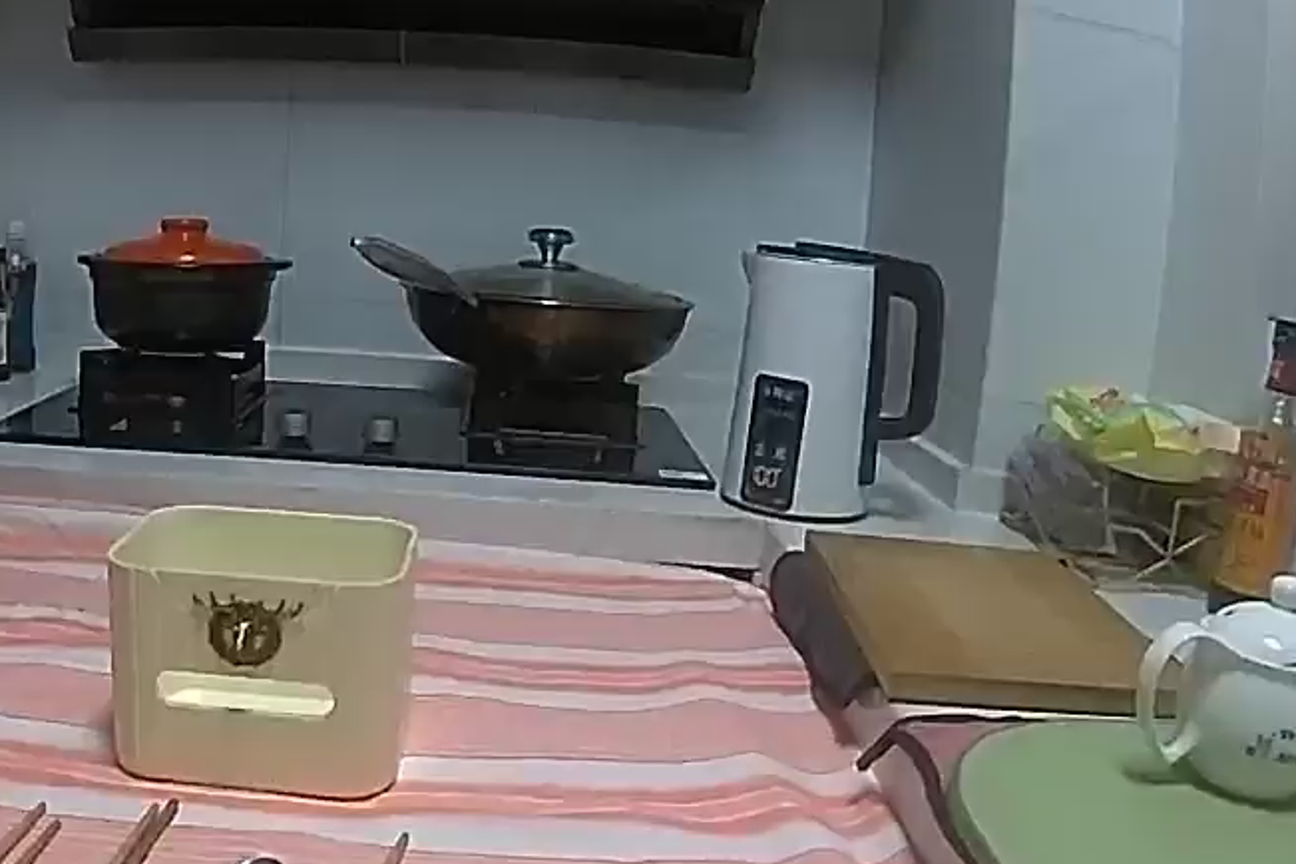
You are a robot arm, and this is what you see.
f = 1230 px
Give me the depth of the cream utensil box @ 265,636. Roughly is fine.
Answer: Approx. 63 centimetres
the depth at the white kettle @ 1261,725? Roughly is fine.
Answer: Approx. 50 centimetres
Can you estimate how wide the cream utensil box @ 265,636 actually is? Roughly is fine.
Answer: Approx. 16 centimetres
